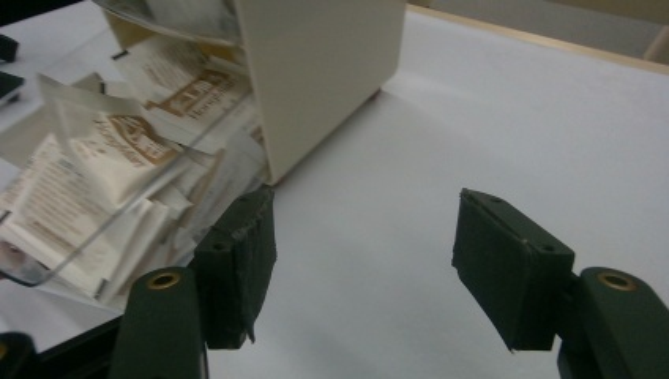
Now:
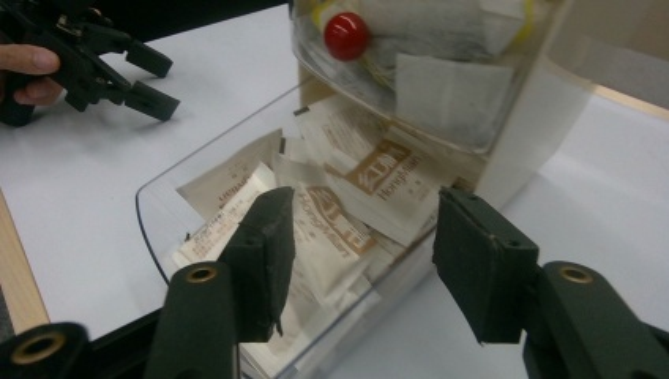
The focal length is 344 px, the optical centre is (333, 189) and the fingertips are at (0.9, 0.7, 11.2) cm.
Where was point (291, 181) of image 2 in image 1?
[86, 110]
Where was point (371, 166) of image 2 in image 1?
[185, 92]
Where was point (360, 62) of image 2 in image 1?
out of view
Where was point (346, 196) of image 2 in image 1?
[157, 121]
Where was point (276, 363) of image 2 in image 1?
[90, 282]
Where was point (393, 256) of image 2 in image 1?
[203, 166]
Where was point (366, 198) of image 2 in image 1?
[177, 120]
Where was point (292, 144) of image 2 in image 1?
[114, 87]
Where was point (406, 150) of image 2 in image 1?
[224, 75]
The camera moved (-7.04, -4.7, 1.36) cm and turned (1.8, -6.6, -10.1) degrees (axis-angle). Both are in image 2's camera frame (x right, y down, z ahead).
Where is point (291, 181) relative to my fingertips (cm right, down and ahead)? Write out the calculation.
Same point in image 1: (86, 110)
Lens distortion: small
With the camera's turn undone = (86, 110) rotated by (-1.8, 6.6, 10.1) degrees = (158, 91)
Disparity in x = 158 - 291 = -133 px
Pixels from centre = 158 - 333 = -175 px
Depth = (focal length * move right - pixels from centre * move ahead) / disparity = (344 * (-7.04) - (-175) * 1.36) / (-133) = (-2421.76 - (-238)) / (-133) = -2183.76 / (-133) = 16.4 cm
Right of the camera = (x - centre x) * depth / focal length = (291 - 333) * 16.4 / 344 = -2.0 cm
Down from the camera = (y - centre y) * depth / focal length = (181 - 189) * 16.4 / 344 = -0.4 cm
Offset = (right, down, depth) - fingertips = (-2.0, -0.4, 16.4) - (0.9, 0.7, 11.2) = (-2.9, -1.1, 5.2) cm
Between the fingers? no
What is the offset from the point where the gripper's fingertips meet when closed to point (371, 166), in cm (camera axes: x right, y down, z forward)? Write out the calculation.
Same point in image 1: (185, 92)
Lens distortion: small
With the camera's turn undone = (185, 92) rotated by (-1.8, 6.6, 10.1) degrees = (248, 87)
Disparity in x = 248 - 371 = -123 px
Pixels from centre = 248 - 333 = -85 px
Depth = (focal length * move right - pixels from centre * move ahead) / disparity = (344 * (-7.04) - (-85) * 1.36) / (-123) = (-2421.76 - (-115.6)) / (-123) = -2306.16 / (-123) = 18.7 cm
Right of the camera = (x - centre x) * depth / focal length = (371 - 333) * 18.7 / 344 = 2.1 cm
Down from the camera = (y - centre y) * depth / focal length = (166 - 189) * 18.7 / 344 = -1.3 cm
Offset = (right, down, depth) - fingertips = (2.1, -1.3, 18.7) - (0.9, 0.7, 11.2) = (1.2, -2.0, 7.5) cm
Between the fingers? no
